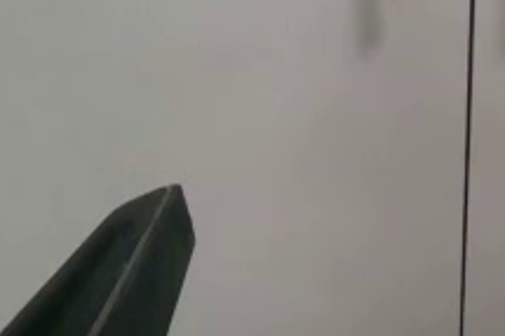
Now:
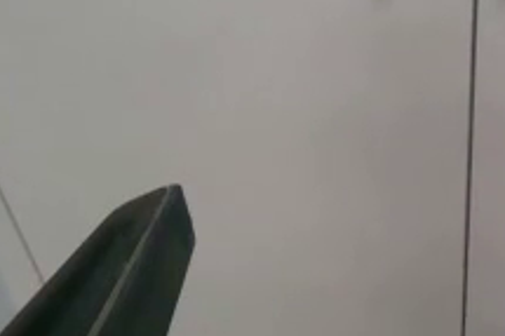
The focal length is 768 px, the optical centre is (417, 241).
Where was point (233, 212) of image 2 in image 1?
[206, 274]
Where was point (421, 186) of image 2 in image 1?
[413, 248]
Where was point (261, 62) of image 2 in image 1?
[232, 118]
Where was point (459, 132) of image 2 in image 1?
[454, 192]
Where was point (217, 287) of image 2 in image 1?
out of view
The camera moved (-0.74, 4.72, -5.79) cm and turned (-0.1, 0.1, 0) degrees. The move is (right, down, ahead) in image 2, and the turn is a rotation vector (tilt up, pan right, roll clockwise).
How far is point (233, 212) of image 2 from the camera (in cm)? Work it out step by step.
Match in image 1: (206, 274)
Lens distortion: small
Corrected for the turn = (206, 274) rotated by (0.1, -0.1, 0) degrees = (205, 273)
Parallax in y = 273 − 212 = 61 px
Pixels from centre = 273 − 241 = 32 px
Depth = (focal length × move down − pixels from centre × move ahead) / parallax = (768 × 4.72 − 32 × (-5.79)) / 61 = (3624.96 − (-185.28)) / 61 = 3810.24 / 61 = 62.5 cm
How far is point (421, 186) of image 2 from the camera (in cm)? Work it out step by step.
Match in image 1: (413, 248)
Lens distortion: small
Corrected for the turn = (413, 248) rotated by (0.1, -0.1, 0) degrees = (412, 247)
Parallax in y = 247 − 186 = 61 px
Pixels from centre = 247 − 241 = 6 px
Depth = (focal length × move down − pixels from centre × move ahead) / parallax = (768 × 4.72 − 6 × (-5.79)) / 61 = (3624.96 − (-34.74)) / 61 = 3659.7 / 61 = 60.0 cm
